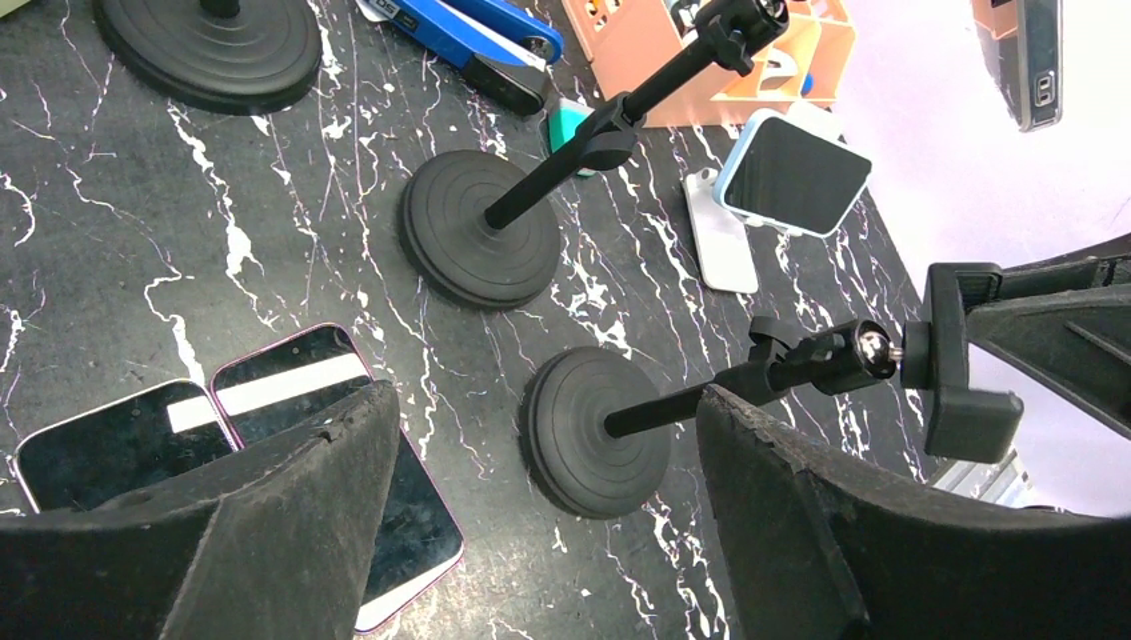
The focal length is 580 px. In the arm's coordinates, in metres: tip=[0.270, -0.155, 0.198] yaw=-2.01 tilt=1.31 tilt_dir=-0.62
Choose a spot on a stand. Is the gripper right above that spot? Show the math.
Stand: pixel (226, 54)
Going straight down, the gripper lands at: (351, 473)
Error right in the picture ≈ -0.100 m
Error up in the picture ≈ 0.216 m
Picture right, in the arm's axes = (cos(yaw), sin(yaw)) = (cos(-2.01), sin(-2.01)) = (-0.425, -0.905)
Picture up, in the arm's axes = (-sin(yaw), cos(yaw)) = (0.905, -0.425)
Move = error right × picture right + error up × picture up = -0.100 × (-0.425, -0.905) + 0.216 × (0.905, -0.425) = (0.238, -0.001) m
Target = tip + move = (0.270, -0.155) + (0.238, -0.001) = (0.508, -0.156) m
Length of the move = √(0.238² + (-0.001)²) = 0.238 m
Lined up (within 0.02 m)? 0.238 ≥ 0.02, so no
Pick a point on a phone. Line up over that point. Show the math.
Phone: pixel (296, 376)
Going straight down, the gripper lands at: (351, 473)
Error right in the picture ≈ -0.035 m
Error up in the picture ≈ 0.043 m
Picture right, in the arm's axes = (cos(yaw), sin(yaw)) = (cos(-2.01), sin(-2.01)) = (-0.425, -0.905)
Picture up, in the arm's axes = (-sin(yaw), cos(yaw)) = (0.905, -0.425)
Move = error right × picture right + error up × picture up = -0.035 × (-0.425, -0.905) + 0.043 × (0.905, -0.425) = (0.054, 0.013) m
Target = tip + move = (0.270, -0.155) + (0.054, 0.013) = (0.324, -0.142) m
Length of the move = √(0.054² + 0.013²) = 0.056 m
Lined up before moving (within 0.02 m)? 0.056 ≥ 0.02, so no
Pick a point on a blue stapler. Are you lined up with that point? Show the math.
Blue stapler: pixel (480, 34)
Going straight down, the gripper lands at: (351, 473)
Error right in the picture ≈ 0.043 m
Error up in the picture ≈ 0.303 m
Picture right, in the arm's axes = (cos(yaw), sin(yaw)) = (cos(-2.01), sin(-2.01)) = (-0.425, -0.905)
Picture up, in the arm's axes = (-sin(yaw), cos(yaw)) = (0.905, -0.425)
Move = error right × picture right + error up × picture up = 0.043 × (-0.425, -0.905) + 0.303 × (0.905, -0.425) = (0.256, -0.168) m
Target = tip + move = (0.270, -0.155) + (0.256, -0.168) = (0.526, -0.323) m
Length of the move = √(0.256² + (-0.168)²) = 0.306 m
Lined up (within 0.02 m)? 0.306 ≥ 0.02, so no
